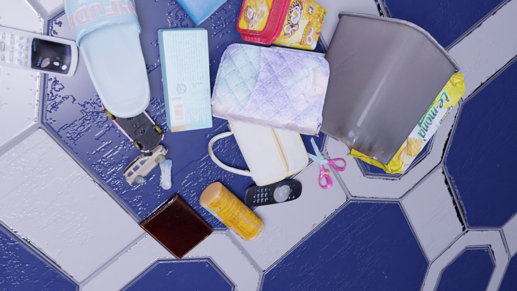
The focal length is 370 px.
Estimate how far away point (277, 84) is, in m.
0.614
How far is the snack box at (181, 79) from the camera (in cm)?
64.6
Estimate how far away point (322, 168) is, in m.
0.828
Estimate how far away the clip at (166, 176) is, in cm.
69.7
